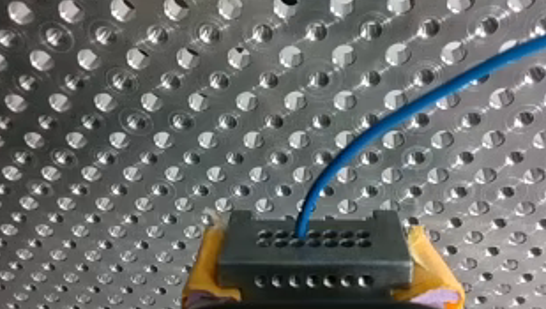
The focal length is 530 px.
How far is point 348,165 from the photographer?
0.234 meters

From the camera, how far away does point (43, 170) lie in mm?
261

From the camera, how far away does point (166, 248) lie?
0.942ft

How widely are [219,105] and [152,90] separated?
1.09 inches

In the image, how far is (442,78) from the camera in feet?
0.658

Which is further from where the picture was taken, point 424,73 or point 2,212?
point 2,212

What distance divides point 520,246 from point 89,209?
21.5cm

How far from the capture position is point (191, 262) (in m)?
0.293

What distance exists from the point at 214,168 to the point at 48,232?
0.110 metres

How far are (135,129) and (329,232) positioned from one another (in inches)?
5.59

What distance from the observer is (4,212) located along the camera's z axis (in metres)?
0.285

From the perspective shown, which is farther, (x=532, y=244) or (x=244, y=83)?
(x=532, y=244)

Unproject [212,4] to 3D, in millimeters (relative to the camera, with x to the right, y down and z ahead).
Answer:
(-21, -54, 195)

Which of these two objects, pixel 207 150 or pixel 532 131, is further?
pixel 207 150

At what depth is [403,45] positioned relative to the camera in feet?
0.640

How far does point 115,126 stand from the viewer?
23.8 centimetres

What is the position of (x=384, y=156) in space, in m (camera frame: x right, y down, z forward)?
(0.048, 0.001, 0.228)

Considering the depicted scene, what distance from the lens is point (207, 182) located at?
0.829ft

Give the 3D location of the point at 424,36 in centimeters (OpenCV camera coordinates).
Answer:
(5.5, -4.3, 19.1)

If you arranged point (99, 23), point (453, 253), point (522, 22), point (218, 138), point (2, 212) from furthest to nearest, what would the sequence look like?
point (2, 212) > point (453, 253) > point (218, 138) > point (99, 23) > point (522, 22)

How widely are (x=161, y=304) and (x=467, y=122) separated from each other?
21.0 cm

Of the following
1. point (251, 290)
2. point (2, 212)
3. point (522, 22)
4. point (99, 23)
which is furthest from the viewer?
point (2, 212)
